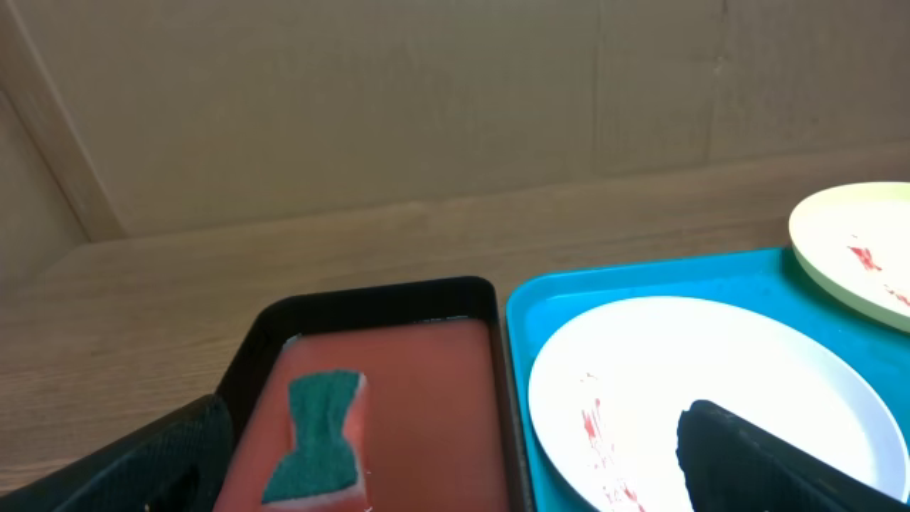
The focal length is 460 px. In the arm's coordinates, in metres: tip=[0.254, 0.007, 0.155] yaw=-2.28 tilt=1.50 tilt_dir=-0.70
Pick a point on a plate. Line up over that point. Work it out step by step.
Plate: at (651, 353)
Going straight down, the gripper lands: below the picture
Gap right in the picture ≈ 0.118 m
Gap up in the picture ≈ 0.176 m
Picture right, in the arm's axes = (cos(yaw), sin(yaw)) = (cos(-2.28), sin(-2.28)) = (-0.651, -0.759)
Picture up, in the arm's axes = (-sin(yaw), cos(yaw)) = (0.759, -0.651)
Move = gap right × picture right + gap up × picture up = 0.118 × (-0.651, -0.759) + 0.176 × (0.759, -0.651) = (0.057, -0.204) m
New position = tip + move = (0.254, 0.007) + (0.057, -0.204) = (0.311, -0.197) m
Distance to move = √(0.057² + (-0.204)²) = 0.212 m
Lined up to begin with (within 0.02 m)? 0.212 ≥ 0.02, so no
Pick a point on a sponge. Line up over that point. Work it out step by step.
Sponge: at (317, 482)
Going straight down, the gripper lands: below the picture
Gap right in the picture ≈ -0.089 m
Gap up in the picture ≈ 0.082 m
Picture right, in the arm's axes = (cos(yaw), sin(yaw)) = (cos(-2.28), sin(-2.28)) = (-0.651, -0.759)
Picture up, in the arm's axes = (-sin(yaw), cos(yaw)) = (0.759, -0.651)
Move = gap right × picture right + gap up × picture up = -0.089 × (-0.651, -0.759) + 0.082 × (0.759, -0.651) = (0.120, 0.014) m
New position = tip + move = (0.254, 0.007) + (0.120, 0.014) = (0.374, 0.021) m
Distance to move = √(0.120² + 0.014²) = 0.121 m
Lined up to begin with (within 0.02 m)? 0.121 ≥ 0.02, so no
